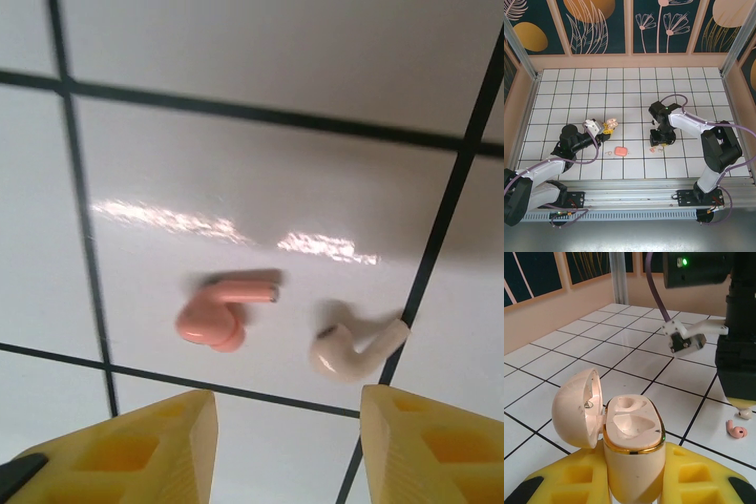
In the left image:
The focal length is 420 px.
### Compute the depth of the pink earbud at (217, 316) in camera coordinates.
about 0.123 metres

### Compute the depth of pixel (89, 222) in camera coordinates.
about 0.126 metres

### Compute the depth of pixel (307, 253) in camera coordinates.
about 0.117 metres

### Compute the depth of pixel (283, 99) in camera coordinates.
about 0.097 metres

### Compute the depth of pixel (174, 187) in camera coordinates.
about 0.115 metres

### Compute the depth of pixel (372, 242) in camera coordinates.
about 0.112 metres

